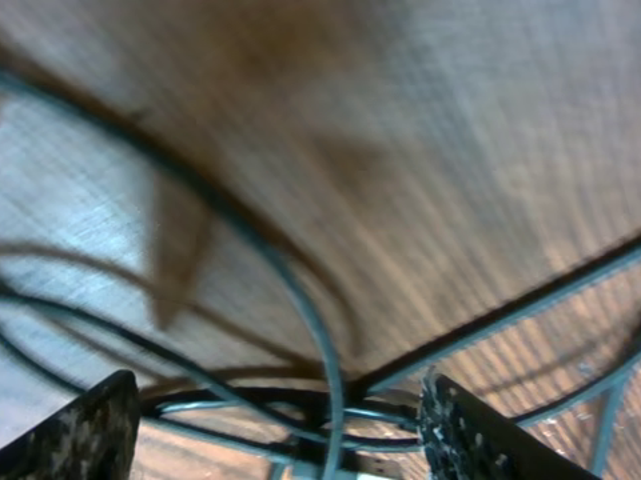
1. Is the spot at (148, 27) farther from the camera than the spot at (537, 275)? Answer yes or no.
No.
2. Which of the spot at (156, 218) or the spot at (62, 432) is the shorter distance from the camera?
The spot at (62, 432).
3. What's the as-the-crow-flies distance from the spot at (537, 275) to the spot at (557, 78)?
About 0.046 metres.
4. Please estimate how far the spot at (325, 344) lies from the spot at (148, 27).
About 0.077 metres.
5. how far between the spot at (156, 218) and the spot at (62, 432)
About 0.042 metres.
